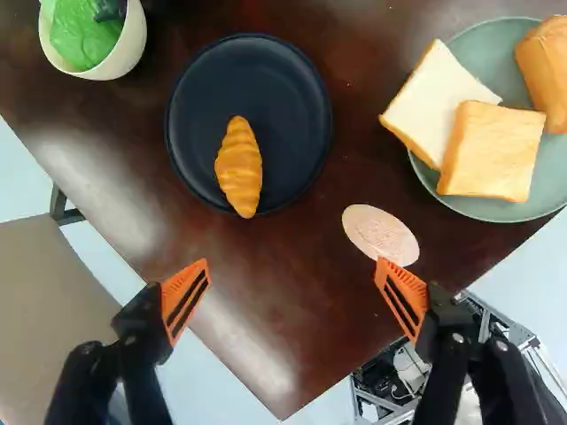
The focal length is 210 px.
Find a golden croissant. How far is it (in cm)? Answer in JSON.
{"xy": [237, 169], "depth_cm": 28.6}
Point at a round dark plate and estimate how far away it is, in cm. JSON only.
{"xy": [292, 80], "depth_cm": 30.5}
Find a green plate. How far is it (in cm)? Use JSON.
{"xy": [425, 181], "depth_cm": 28.6}
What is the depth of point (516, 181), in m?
0.258
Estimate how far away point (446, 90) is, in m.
0.249
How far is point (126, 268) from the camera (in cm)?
124.0
